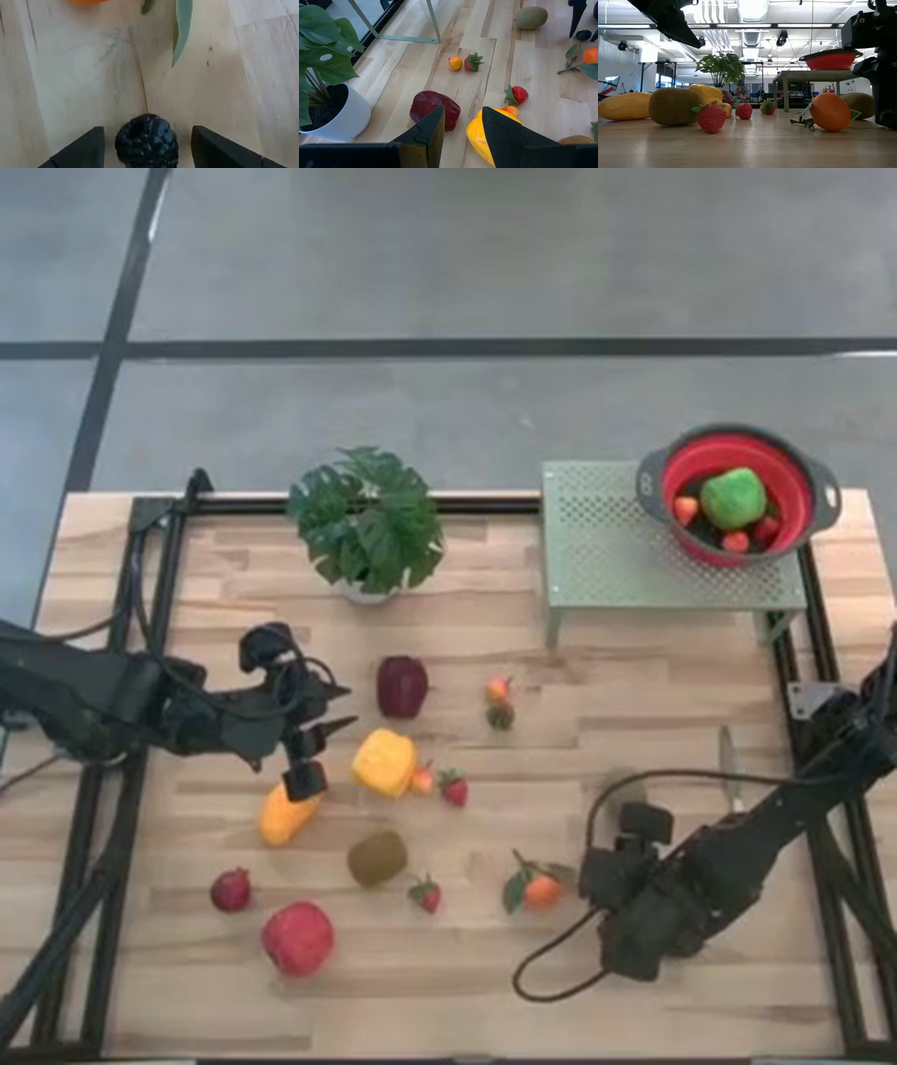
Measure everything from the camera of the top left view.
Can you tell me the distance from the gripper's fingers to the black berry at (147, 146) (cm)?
About 2.0 centimeters from the black berry at (147, 146).
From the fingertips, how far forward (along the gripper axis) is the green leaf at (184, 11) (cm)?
1.9 centimeters along the approach axis.
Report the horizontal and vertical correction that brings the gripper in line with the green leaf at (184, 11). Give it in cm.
Shift it 1.2 centimeters to the right and 5.1 centimeters up.
